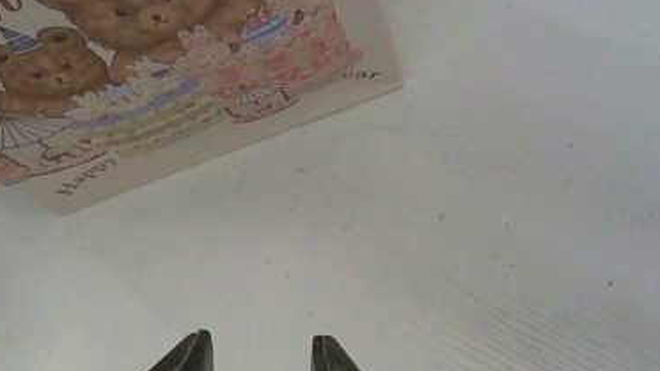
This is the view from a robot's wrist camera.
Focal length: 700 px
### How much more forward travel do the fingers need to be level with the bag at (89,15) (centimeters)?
14.9 centimeters

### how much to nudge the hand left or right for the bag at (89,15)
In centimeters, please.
6.7 centimeters to the left

